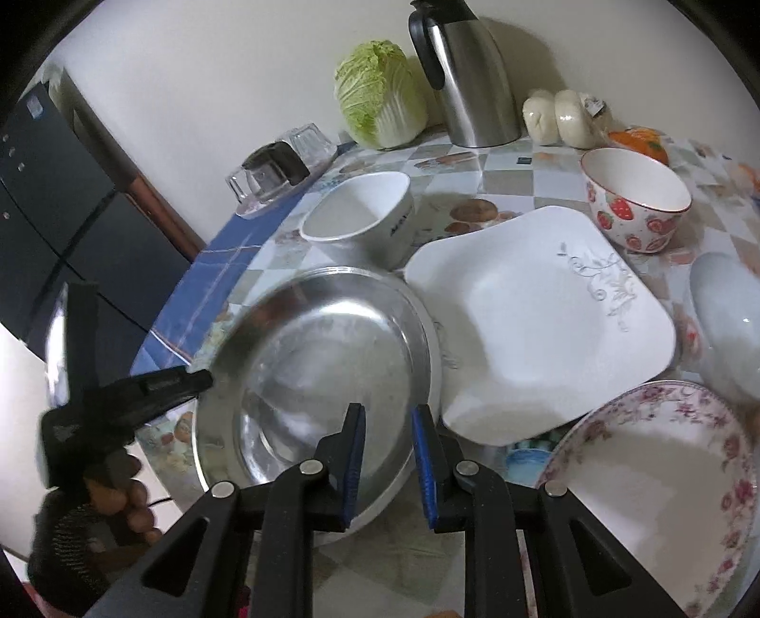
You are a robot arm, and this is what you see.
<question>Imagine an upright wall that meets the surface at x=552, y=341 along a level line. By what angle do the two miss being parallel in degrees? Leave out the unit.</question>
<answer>89</answer>
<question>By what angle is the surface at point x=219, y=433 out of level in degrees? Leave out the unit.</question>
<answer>75</answer>
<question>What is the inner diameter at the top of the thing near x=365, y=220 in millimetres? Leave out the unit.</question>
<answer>109</answer>
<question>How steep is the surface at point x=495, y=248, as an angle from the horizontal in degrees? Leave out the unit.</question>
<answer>36</answer>
